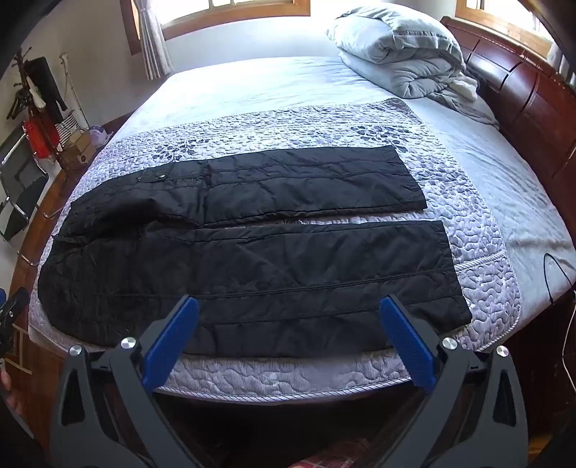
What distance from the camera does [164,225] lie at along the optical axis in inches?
14.19

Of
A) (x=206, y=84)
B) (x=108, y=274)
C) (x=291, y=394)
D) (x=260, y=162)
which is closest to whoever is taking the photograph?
(x=291, y=394)

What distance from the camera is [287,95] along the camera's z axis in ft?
2.487

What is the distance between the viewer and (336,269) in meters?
0.321

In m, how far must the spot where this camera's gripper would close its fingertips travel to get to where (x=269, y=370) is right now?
0.195

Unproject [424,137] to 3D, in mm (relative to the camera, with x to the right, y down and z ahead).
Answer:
(417, -304, 537)

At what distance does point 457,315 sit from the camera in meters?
0.257

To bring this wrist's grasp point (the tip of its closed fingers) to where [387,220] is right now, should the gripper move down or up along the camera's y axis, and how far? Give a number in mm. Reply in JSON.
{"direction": "up", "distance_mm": 66}

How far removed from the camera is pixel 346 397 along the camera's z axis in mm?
238

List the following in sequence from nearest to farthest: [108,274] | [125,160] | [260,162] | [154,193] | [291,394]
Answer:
[291,394]
[108,274]
[154,193]
[260,162]
[125,160]

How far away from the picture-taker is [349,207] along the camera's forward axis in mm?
380

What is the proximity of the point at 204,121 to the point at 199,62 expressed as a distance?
1534 mm

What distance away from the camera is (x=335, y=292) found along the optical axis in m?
0.304

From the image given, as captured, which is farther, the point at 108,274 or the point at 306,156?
the point at 306,156

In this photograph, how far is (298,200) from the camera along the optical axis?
1.293 feet

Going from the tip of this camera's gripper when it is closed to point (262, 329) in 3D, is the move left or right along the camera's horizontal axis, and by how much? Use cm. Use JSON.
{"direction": "left", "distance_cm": 3.7}

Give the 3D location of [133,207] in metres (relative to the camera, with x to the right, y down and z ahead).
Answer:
(-0.310, -0.056, 0.356)

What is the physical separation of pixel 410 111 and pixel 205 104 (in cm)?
81.4

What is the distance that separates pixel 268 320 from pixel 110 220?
39.2 centimetres

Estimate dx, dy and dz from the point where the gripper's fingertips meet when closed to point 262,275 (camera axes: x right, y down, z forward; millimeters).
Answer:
(-41, 22, 196)

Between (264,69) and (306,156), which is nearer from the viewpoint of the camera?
(306,156)

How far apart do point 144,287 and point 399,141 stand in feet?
2.274

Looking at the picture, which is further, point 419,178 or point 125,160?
point 125,160

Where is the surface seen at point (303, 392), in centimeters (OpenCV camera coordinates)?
(1.9, 20.8, 24.1)

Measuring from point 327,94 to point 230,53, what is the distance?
145.5cm

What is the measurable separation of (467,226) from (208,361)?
535 millimetres

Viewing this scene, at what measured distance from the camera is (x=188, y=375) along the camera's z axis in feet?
0.807
